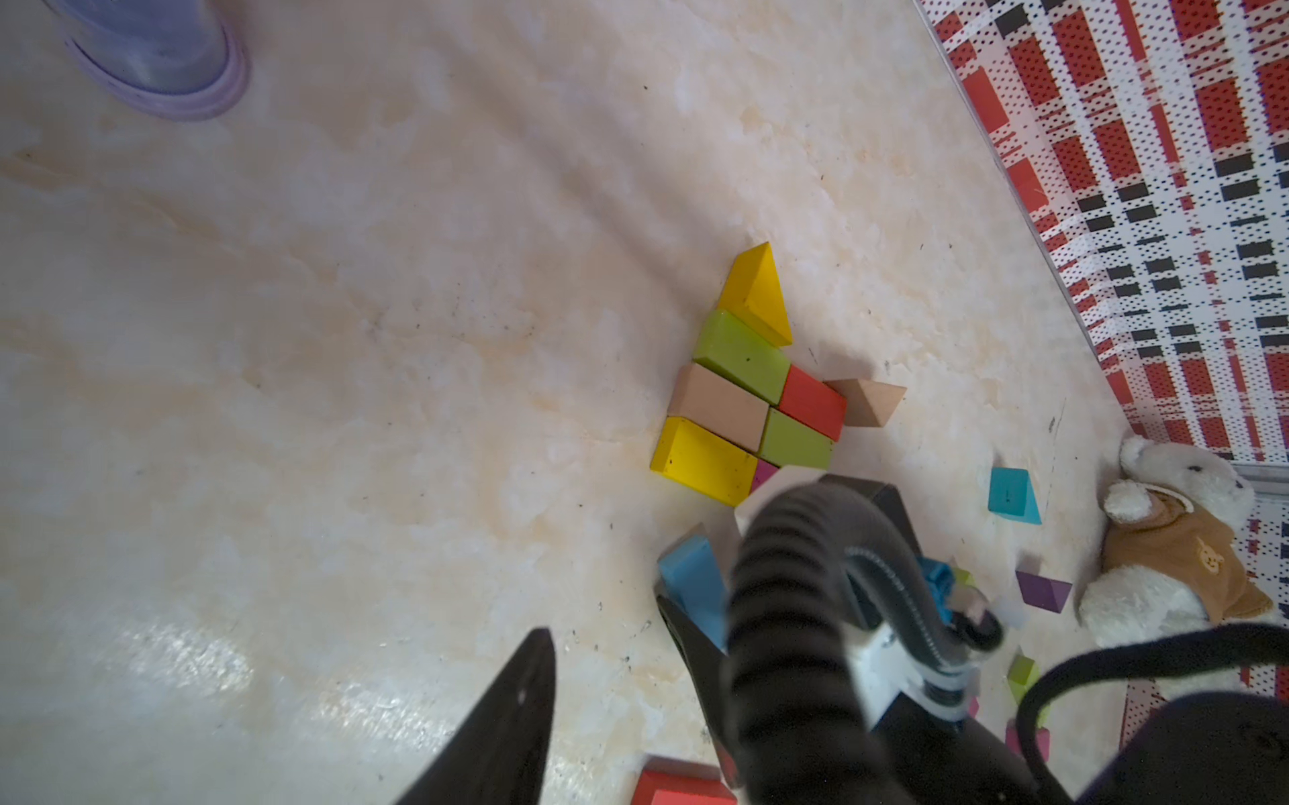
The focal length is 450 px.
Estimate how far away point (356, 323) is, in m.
0.181
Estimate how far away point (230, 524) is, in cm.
16.0
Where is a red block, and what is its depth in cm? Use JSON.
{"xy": [812, 404], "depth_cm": 29.2}
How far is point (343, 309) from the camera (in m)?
0.179
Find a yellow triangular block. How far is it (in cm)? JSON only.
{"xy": [754, 294], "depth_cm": 25.1}
